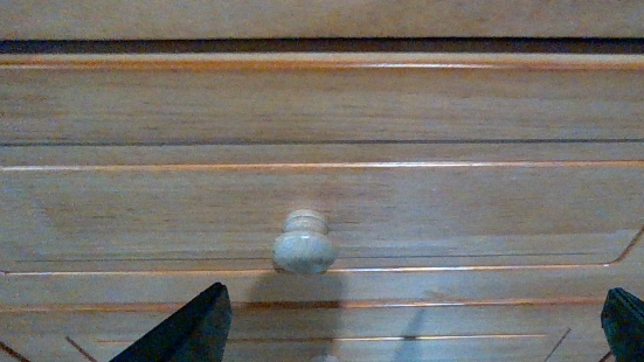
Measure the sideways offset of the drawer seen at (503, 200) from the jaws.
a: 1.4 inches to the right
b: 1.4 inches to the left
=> a
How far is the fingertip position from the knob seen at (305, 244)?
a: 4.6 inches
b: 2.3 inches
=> b
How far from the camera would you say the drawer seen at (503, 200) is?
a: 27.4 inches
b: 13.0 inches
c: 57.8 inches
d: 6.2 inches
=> d
